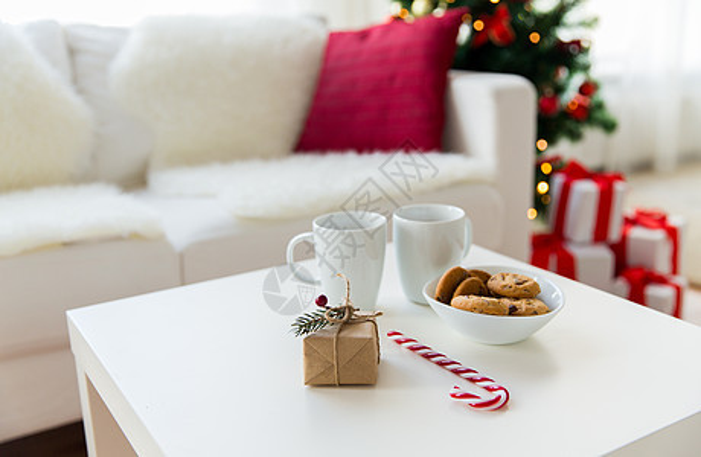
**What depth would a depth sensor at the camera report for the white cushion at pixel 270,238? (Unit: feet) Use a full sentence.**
From where the picture was taken, the white cushion at pixel 270,238 is about 8.2 feet away.

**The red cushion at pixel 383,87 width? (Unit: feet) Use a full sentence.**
Width-wise, the red cushion at pixel 383,87 comes in at 1.4 feet.

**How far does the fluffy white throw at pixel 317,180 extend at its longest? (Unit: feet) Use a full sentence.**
Tip to tip, the fluffy white throw at pixel 317,180 measures about 2.8 feet.

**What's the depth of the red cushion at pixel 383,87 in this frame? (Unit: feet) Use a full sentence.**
The camera sees the red cushion at pixel 383,87 at a depth of 9.7 feet.

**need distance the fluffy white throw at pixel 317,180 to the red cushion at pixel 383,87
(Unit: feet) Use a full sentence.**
The red cushion at pixel 383,87 lies at a distance from the fluffy white throw at pixel 317,180 of about 1.4 feet.

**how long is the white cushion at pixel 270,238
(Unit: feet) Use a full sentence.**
The estimated length of the white cushion at pixel 270,238 is 2.6 feet.

